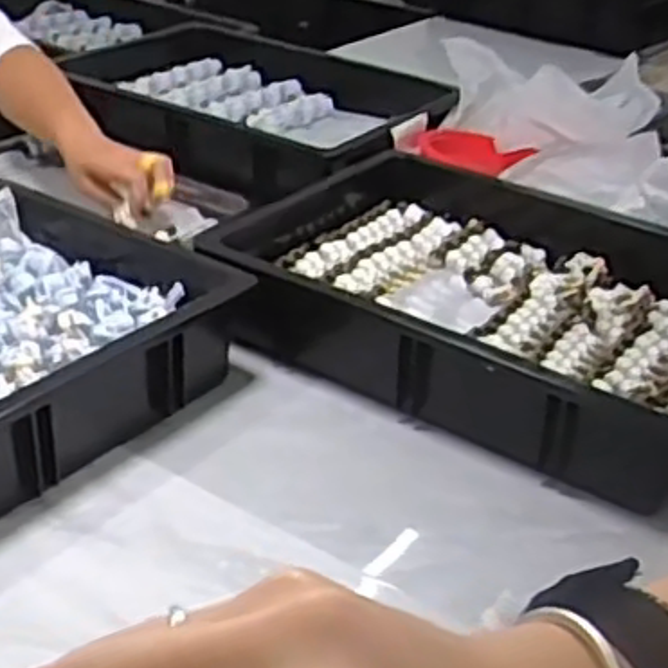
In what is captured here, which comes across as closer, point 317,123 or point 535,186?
point 535,186

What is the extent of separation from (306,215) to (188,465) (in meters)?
0.32

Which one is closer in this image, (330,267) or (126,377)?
(126,377)

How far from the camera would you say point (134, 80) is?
1.33m

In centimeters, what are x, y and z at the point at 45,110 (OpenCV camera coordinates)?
(-29.2, -22.6, 108.3)

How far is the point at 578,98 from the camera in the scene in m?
1.20

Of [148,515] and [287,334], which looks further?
[287,334]

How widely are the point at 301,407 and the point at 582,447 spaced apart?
0.23 meters

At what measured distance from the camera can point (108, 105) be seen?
1.19 metres

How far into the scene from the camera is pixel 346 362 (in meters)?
0.83

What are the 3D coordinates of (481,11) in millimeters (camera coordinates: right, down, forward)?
(236, -513, 1686)

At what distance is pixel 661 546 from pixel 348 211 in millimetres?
466

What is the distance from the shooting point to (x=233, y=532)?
69.8cm

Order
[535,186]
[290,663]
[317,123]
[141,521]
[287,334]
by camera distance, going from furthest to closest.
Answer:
[317,123] → [535,186] → [287,334] → [141,521] → [290,663]

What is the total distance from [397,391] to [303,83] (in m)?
0.61

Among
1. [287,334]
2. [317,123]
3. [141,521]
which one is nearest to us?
[141,521]

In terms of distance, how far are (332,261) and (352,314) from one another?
0.15m

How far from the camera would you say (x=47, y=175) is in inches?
46.55

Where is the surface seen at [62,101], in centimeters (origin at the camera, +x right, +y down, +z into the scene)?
(-27.4, -23.4, 107.5)

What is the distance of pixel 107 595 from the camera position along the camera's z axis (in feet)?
2.12

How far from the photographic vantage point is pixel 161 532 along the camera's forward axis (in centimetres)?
68.5

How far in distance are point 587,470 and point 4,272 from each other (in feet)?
1.65

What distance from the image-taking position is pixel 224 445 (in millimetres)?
802
